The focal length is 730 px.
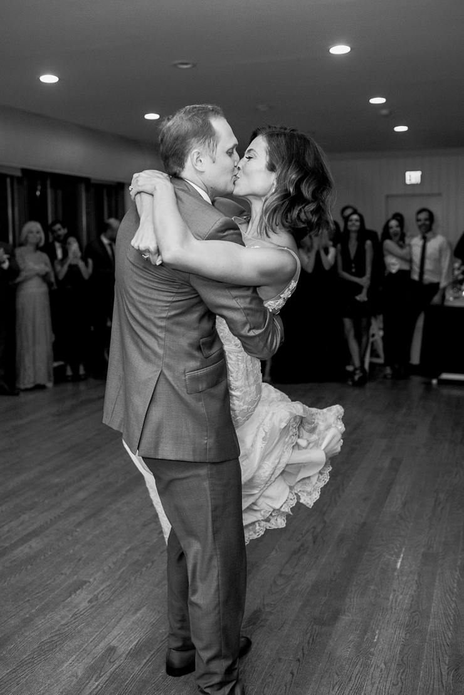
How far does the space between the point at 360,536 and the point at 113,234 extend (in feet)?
18.6

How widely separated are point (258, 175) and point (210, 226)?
420 millimetres

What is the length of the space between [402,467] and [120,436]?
6.39ft

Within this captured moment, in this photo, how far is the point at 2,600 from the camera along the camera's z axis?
270 centimetres

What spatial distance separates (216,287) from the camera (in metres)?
1.67

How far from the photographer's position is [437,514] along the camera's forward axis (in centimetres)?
361

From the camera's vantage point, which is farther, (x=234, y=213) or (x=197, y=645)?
(x=234, y=213)

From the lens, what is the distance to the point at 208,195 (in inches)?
71.9

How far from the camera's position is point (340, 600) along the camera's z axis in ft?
8.86

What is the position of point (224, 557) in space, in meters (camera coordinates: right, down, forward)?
(-0.02, 0.53, 1.87)

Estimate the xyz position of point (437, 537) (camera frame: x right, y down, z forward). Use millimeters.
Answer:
(927, 858, 3314)

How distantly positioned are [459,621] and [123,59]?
4.23 meters

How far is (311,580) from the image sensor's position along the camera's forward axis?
2.88 meters

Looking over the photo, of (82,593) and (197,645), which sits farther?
(82,593)

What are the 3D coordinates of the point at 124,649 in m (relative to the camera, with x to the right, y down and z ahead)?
(-0.35, 0.97, 2.36)

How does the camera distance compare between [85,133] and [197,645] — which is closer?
[197,645]

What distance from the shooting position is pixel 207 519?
183cm

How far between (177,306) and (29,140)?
647cm

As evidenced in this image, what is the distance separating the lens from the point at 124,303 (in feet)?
5.98

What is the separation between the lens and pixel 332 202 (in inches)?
81.1

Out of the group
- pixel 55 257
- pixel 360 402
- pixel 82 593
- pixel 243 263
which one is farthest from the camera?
pixel 55 257

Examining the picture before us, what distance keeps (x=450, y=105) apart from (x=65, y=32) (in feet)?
13.4

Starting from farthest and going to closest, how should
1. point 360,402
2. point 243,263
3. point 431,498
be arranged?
point 360,402
point 431,498
point 243,263
